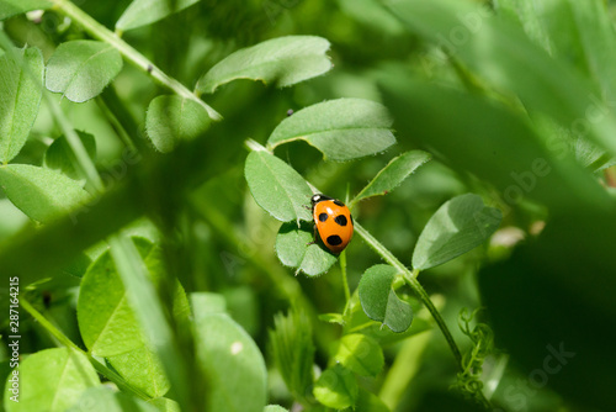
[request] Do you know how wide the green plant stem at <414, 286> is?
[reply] 0.1 cm.
